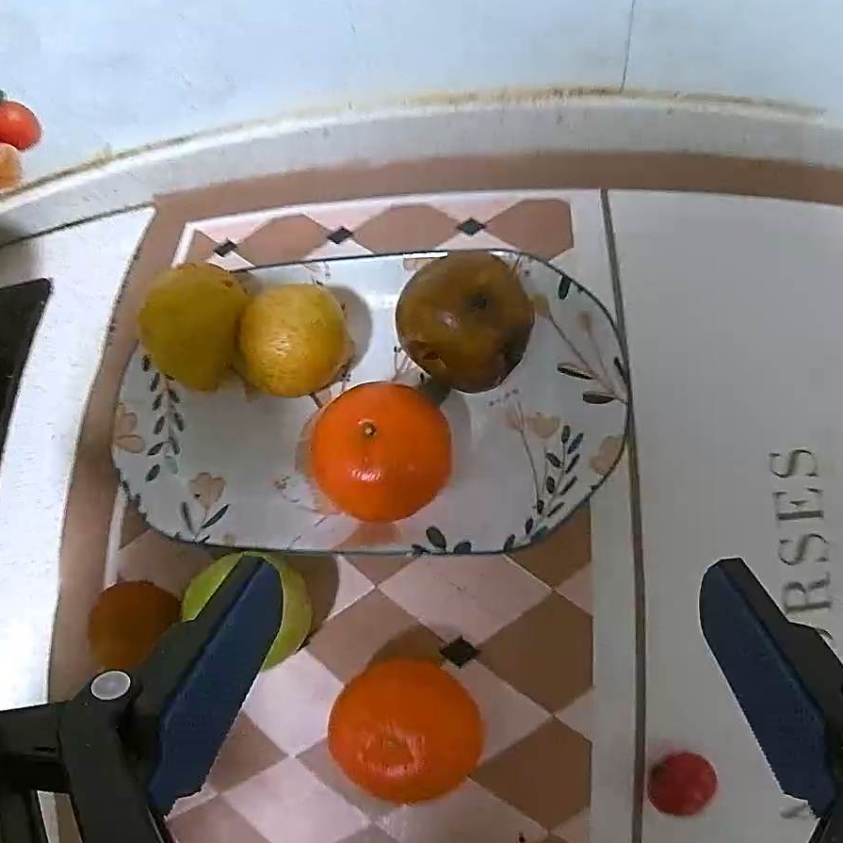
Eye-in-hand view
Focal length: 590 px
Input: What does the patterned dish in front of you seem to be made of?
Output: Glazed ceramic
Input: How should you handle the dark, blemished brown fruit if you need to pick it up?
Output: Grip it gently around its sides, since it may be soft and bruise or split under pressure.
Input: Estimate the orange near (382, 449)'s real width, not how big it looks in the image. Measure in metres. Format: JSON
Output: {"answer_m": 0.063}
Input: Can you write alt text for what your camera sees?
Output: A robot gripper reaches over a table with assorted fruit on and around a floral-patterned plate.
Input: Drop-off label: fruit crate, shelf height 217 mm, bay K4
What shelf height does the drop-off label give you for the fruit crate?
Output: The label gives a shelf height of 217 mm.
